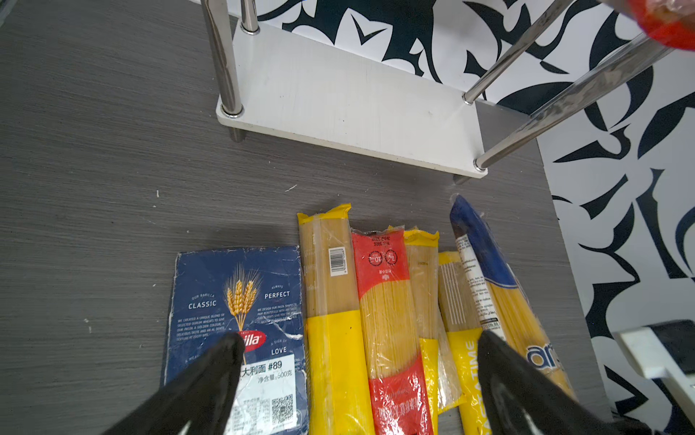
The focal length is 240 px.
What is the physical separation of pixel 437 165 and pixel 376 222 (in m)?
0.16

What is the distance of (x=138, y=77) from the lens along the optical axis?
388 millimetres

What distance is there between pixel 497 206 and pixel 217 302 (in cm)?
59.7

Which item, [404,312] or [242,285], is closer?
[242,285]

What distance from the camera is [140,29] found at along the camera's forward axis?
414 mm

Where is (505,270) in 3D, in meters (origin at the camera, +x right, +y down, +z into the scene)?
(0.183, 0.070, 0.295)

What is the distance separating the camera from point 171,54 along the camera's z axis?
1.373ft

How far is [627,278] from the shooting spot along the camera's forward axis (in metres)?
0.55

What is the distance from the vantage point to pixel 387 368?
1.045 ft

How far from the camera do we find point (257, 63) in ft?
1.29

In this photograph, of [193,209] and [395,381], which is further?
[193,209]

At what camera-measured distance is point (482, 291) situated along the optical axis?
0.29 metres

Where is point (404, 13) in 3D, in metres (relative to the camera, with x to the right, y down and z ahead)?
(0.110, -0.401, 0.533)

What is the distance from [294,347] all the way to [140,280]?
0.708ft

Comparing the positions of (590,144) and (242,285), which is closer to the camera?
(242,285)

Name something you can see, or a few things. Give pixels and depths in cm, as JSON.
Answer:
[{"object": "Barilla pack", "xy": [233, 298], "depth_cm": 27.4}]

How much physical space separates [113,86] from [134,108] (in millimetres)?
43

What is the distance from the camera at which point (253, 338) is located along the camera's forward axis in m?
0.27
